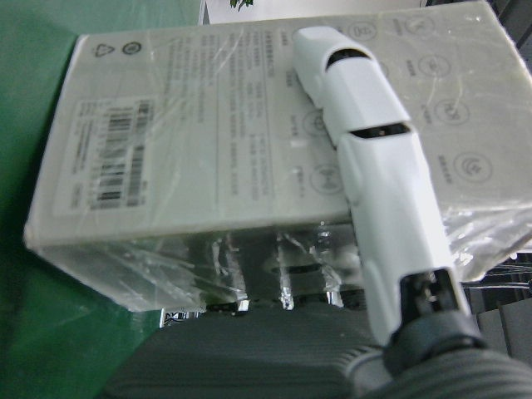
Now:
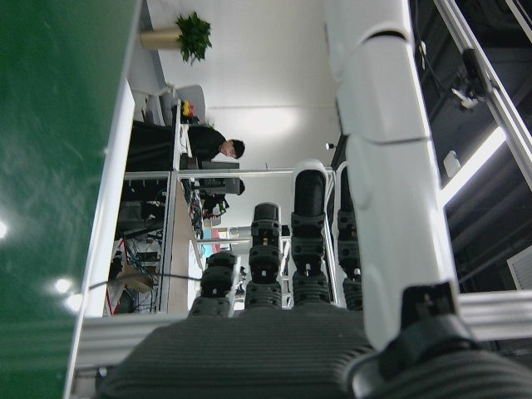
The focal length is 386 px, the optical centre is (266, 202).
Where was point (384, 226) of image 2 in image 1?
moved
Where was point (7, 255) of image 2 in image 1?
out of view
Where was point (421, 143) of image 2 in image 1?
moved
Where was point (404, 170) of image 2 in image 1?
moved
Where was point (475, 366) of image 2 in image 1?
on the gripper
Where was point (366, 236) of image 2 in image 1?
moved
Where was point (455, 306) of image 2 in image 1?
on the gripper
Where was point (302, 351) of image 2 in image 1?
on the gripper
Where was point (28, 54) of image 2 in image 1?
out of view
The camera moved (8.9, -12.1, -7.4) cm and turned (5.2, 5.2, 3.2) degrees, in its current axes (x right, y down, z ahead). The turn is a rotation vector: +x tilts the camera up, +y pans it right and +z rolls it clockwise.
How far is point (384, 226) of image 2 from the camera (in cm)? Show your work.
Same point in image 1: it moved, so can't triangulate
Depth ≈ 10.7 cm
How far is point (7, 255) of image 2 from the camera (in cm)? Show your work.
Same point in image 1: out of view, so can't triangulate
Depth ≈ 26.4 cm
